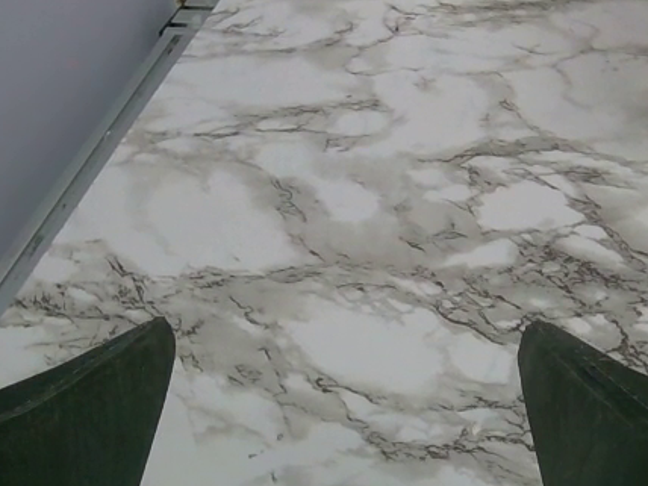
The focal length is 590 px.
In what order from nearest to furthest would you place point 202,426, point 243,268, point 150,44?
point 202,426
point 243,268
point 150,44

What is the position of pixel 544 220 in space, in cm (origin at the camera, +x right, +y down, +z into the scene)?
(12.3, -1.3, 32.2)

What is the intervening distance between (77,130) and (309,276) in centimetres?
24.7

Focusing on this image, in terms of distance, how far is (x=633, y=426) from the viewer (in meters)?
0.082

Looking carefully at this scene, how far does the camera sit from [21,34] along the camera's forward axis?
1.321ft

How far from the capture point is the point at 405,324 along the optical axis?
288mm

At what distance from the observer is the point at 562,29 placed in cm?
44.6

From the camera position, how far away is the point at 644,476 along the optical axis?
0.259ft

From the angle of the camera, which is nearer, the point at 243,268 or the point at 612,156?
the point at 243,268

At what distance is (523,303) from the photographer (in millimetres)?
288

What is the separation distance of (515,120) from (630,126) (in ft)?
0.238

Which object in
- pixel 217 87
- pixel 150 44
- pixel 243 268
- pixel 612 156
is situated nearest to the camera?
pixel 243 268

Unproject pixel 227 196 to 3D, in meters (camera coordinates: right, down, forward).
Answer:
(-0.057, -0.028, 0.362)

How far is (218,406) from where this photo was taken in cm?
27.2

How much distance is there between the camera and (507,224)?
1.058ft

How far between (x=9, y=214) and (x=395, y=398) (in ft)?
0.930

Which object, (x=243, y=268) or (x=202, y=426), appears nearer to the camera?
(x=202, y=426)

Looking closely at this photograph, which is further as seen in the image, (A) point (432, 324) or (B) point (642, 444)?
(A) point (432, 324)

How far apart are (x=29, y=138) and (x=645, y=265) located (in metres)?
0.391

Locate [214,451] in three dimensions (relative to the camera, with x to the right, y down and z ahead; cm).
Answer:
(-4.7, 9.1, 25.8)

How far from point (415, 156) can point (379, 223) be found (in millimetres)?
60

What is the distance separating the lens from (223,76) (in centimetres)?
44.9

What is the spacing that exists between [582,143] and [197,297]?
0.815 feet
